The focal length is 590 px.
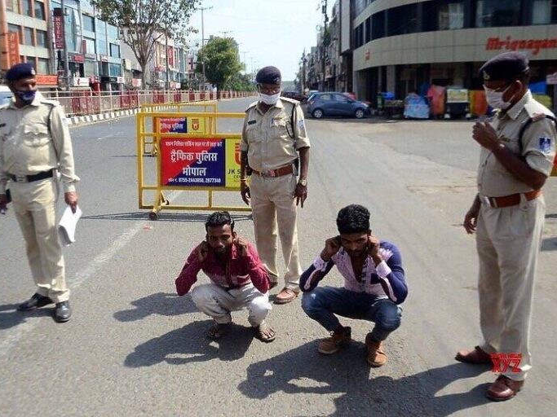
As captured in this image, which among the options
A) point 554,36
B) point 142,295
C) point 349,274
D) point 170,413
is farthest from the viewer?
point 554,36

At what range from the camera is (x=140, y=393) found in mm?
3472

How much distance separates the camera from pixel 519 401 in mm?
3415

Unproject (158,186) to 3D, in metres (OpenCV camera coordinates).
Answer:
(-1.77, -0.32, 8.64)

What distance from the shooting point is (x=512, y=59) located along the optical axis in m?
3.23

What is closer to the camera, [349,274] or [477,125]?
[477,125]

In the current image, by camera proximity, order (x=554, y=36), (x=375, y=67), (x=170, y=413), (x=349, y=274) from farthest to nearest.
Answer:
(x=375, y=67)
(x=554, y=36)
(x=349, y=274)
(x=170, y=413)

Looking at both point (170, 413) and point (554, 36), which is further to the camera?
point (554, 36)

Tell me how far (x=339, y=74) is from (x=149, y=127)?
54.5 meters

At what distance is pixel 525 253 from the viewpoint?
3333mm

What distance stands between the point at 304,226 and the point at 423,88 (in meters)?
30.8

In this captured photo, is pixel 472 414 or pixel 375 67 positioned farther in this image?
pixel 375 67

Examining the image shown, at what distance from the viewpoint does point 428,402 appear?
11.2ft

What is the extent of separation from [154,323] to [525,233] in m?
2.76

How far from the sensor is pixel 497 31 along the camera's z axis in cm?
3609

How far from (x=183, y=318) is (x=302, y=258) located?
2.00 metres

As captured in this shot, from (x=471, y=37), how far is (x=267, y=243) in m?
35.2

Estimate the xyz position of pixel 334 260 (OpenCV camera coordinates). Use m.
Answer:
(0.38, 0.35, 3.99)

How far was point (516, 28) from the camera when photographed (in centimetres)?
3582

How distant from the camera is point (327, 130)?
2548 centimetres

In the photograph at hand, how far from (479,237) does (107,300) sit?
310cm

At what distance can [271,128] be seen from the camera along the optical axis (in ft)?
16.1

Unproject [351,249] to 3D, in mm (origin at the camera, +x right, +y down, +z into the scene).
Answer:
(457, 257, 3676)
